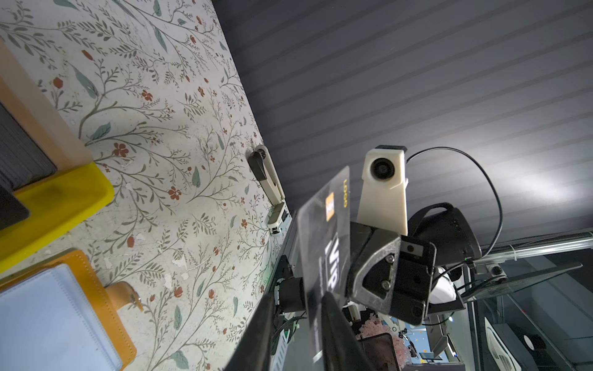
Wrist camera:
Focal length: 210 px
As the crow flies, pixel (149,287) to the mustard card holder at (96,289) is 5.0 centimetres.
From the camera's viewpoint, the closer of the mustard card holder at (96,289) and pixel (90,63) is the mustard card holder at (96,289).
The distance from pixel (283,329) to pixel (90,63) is 50.8 centimetres.
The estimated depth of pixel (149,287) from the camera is 22.2 centimetres.
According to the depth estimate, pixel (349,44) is 54.5 centimetres from the camera.
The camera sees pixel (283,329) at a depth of 45.0 centimetres.
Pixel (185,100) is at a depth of 34.6 centimetres.
